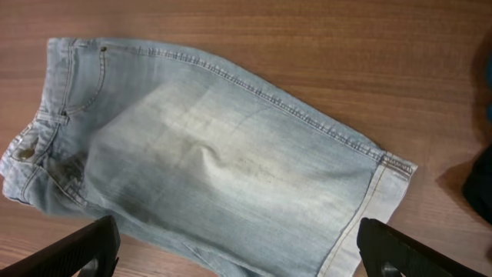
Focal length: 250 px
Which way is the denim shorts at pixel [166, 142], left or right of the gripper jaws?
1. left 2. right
1.
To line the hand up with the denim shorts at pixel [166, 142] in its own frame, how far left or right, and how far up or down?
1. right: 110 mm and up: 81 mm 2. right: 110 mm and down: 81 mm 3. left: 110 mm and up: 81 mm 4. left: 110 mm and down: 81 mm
4.
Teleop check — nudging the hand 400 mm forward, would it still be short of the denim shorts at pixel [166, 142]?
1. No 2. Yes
1.
